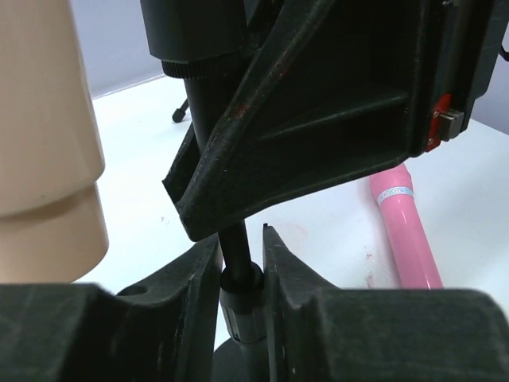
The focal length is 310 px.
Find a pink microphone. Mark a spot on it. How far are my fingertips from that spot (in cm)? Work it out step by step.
Where the fingertips would meet: at (243, 234), depth ≈ 14.9 cm
Pink microphone: at (391, 185), depth ≈ 33.4 cm
Ahead = object depth - fingertip depth = 33.4 - 14.9 = 18.5 cm
Right of the fingertips ≈ 15.2 cm
Down from the fingertips ≈ -2.9 cm
Total distance = √(ahead² + right² + down²) = √(18.5² + 15.2² + (-2.9)²) = 24.1 cm
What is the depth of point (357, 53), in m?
0.09
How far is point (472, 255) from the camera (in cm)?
31.4
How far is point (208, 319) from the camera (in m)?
0.10
